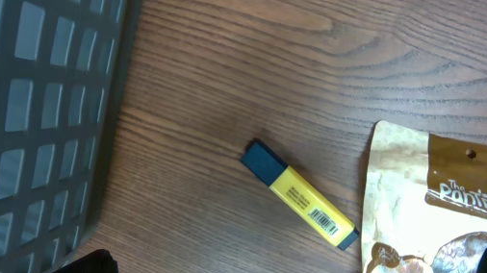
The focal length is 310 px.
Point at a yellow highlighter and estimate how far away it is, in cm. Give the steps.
Location: (269, 167)
Edge pixels: (248, 148), (351, 242)
Span in the image = √((351 − 248)² + (242 − 148)²) = 139 px
Real span ≈ 11.4 cm
Distance from the camera = focal length × real span / span in the image = 310 × 11.4 / 139 = 25.4 cm
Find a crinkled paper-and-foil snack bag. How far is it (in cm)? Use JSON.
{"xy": [464, 197], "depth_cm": 22.4}
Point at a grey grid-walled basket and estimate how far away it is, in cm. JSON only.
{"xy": [53, 29], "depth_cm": 15.6}
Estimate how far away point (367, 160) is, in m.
0.26
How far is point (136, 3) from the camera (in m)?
0.25
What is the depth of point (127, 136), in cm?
27.6
